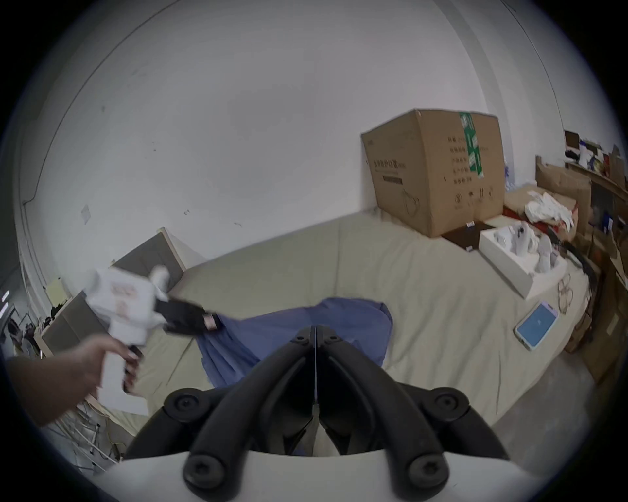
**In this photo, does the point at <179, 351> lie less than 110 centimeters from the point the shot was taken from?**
yes

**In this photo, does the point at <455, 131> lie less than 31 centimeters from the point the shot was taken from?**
no

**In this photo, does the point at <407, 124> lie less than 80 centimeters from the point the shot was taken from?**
yes

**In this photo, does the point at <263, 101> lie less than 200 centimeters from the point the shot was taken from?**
yes

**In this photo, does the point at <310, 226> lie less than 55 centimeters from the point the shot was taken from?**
no

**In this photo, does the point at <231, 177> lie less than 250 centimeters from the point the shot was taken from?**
yes

